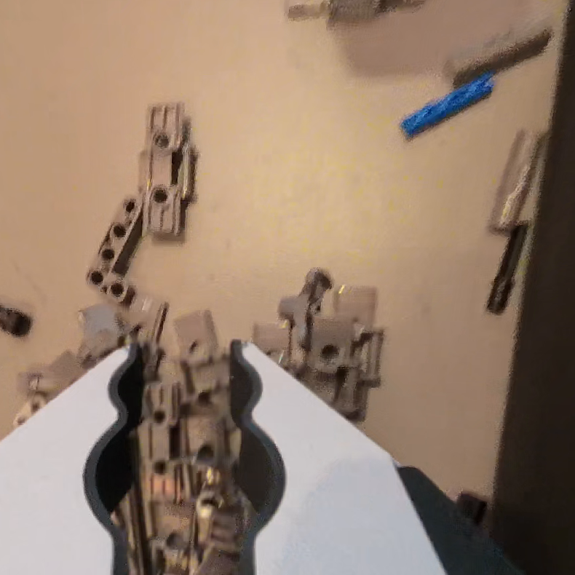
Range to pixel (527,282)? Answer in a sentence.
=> In camera coordinates, pixel (527,282) has a depth of 0.17m.
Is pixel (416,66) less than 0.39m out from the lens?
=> yes
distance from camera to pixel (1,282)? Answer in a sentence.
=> Along the camera's viewing axis, pixel (1,282) is 0.20m out.
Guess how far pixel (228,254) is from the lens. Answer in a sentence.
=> The image puts pixel (228,254) at a depth of 0.19m.
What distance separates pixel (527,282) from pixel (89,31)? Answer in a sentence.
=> From pixel (527,282) to pixel (89,31) it is 0.16m.
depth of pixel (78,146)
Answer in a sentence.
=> The z-distance from the camera to pixel (78,146) is 0.20m.
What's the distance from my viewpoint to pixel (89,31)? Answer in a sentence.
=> Pixel (89,31) is at a depth of 0.20m.
